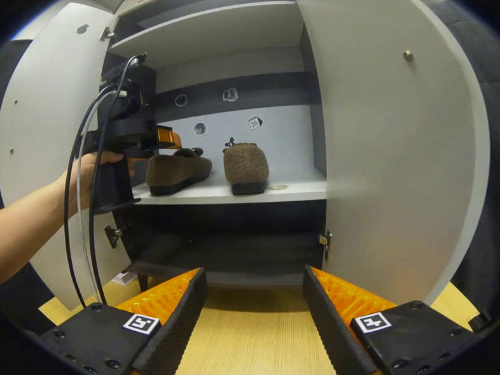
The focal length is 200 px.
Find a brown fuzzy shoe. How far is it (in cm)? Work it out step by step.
Location: (243, 156)
Opposite edges: (224, 169), (268, 167)
Apparent span = √((268 − 224)² + (169 − 167)²) = 44 px
True span ≈ 7.2 cm
Depth = focal length × true span ÷ apparent span = 200 × 7.2 ÷ 44 = 32.7 cm
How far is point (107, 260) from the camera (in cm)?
33.2
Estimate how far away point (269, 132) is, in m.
0.566
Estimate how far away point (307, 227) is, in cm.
57.4
